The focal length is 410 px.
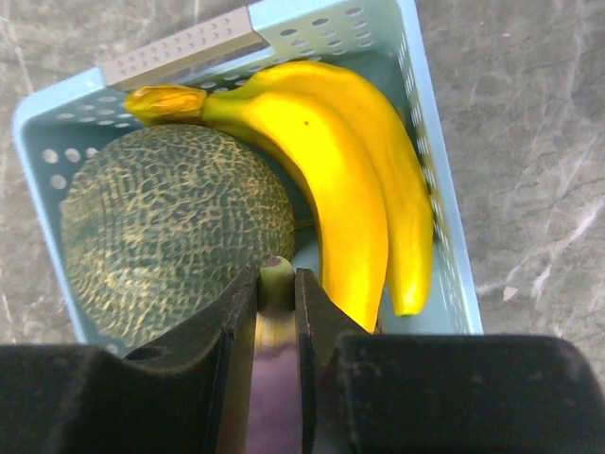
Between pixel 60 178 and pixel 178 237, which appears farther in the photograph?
pixel 60 178

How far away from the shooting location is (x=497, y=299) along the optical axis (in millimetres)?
250

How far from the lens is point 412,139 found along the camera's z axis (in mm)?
240

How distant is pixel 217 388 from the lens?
6.6 cm

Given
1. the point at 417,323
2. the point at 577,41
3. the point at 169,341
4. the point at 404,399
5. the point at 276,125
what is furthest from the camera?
the point at 417,323

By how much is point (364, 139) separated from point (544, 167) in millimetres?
112

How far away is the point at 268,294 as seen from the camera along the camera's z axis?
13.6 cm

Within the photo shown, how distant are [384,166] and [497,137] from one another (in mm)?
84

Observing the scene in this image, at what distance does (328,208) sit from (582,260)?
159mm

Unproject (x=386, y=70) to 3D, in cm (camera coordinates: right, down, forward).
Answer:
(4.8, -9.0, 23.6)

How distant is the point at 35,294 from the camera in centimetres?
34.3

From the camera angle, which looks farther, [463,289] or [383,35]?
[383,35]

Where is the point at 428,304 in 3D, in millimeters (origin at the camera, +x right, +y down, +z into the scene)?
(79, 48, 260)

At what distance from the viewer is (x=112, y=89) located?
0.200 meters

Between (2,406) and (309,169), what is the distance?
6.50 inches

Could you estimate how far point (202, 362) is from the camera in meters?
0.065

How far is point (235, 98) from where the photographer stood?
0.207m

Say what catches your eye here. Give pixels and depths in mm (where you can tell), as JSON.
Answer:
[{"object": "smooth yellow banana", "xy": [340, 170], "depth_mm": 185}, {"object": "purple eggplant", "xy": [274, 397]}, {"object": "netted dark green round fruit", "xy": [170, 218], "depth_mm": 165}]
